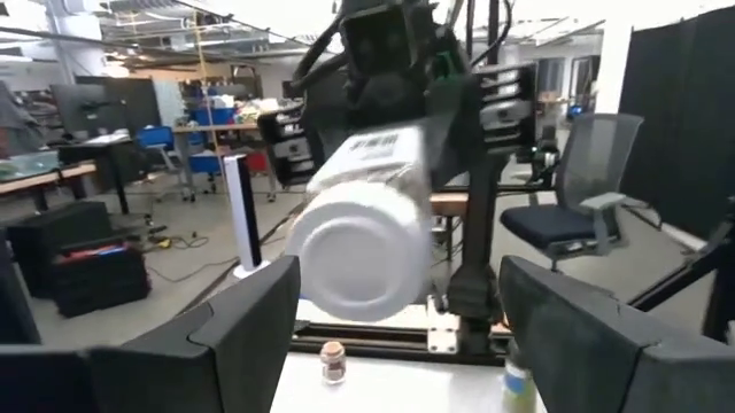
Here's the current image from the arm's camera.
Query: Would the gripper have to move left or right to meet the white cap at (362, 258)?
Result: left
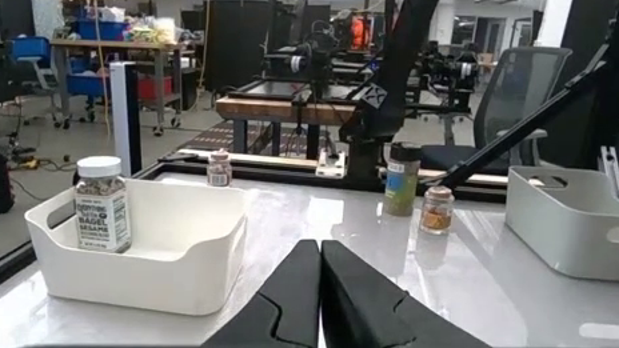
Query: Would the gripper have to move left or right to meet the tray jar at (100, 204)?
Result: left
